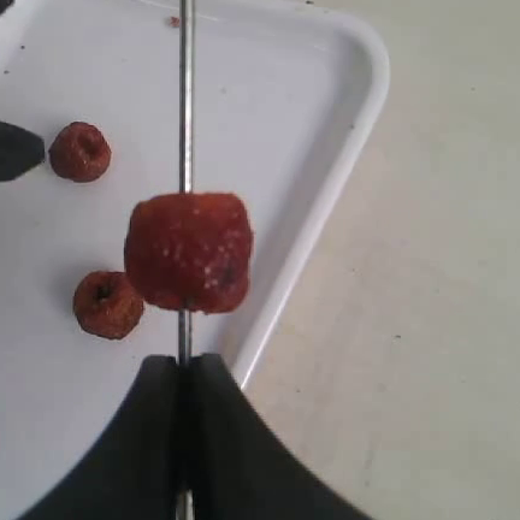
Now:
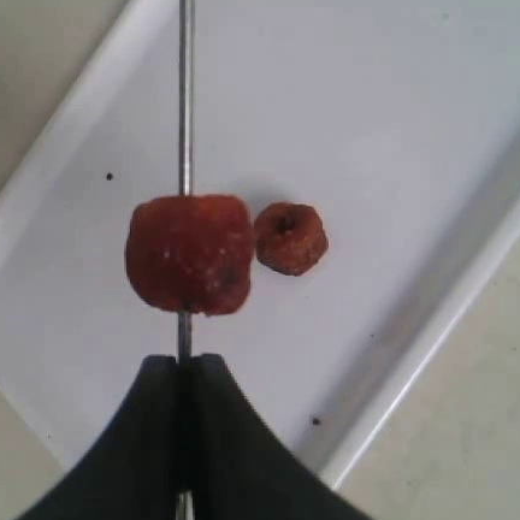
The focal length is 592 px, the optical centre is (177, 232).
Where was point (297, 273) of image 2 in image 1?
[120, 337]
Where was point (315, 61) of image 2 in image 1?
[122, 136]
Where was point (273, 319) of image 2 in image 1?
[104, 384]
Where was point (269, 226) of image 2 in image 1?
[87, 296]
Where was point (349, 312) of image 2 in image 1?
hidden
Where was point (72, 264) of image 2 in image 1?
out of view
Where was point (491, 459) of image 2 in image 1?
hidden
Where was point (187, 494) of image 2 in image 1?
on the gripper
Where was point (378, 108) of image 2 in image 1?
[178, 175]
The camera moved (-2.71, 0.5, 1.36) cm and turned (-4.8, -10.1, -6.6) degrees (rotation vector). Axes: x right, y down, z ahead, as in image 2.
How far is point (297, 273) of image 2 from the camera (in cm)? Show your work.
Same point in image 1: (120, 337)
Lens distortion: small
Without the rotation = (120, 337) rotated by (4.8, 10.1, 6.6) degrees = (216, 285)
Parallax in x = 216 - 297 = -81 px
Pixels from centre = 216 - 177 = 39 px
Depth = (focal length × move right - pixels from centre × move ahead) / parallax = (592 × (-2.71) - 39 × 1.36) / (-81) = (-1604.32 - 53.04) / (-81) = -1657.36 / (-81) = 20.5 cm
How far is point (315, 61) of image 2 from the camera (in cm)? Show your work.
Same point in image 1: (122, 136)
Lens distortion: small
Without the rotation = (122, 136) rotated by (4.8, 10.1, 6.6) degrees = (241, 84)
Parallax in x = 241 - 315 = -74 px
Pixels from centre = 241 - 177 = 64 px
Depth = (focal length × move right - pixels from centre × move ahead) / parallax = (592 × (-2.71) - 64 × 1.36) / (-74) = (-1604.32 - 87.04) / (-74) = -1691.36 / (-74) = 22.9 cm
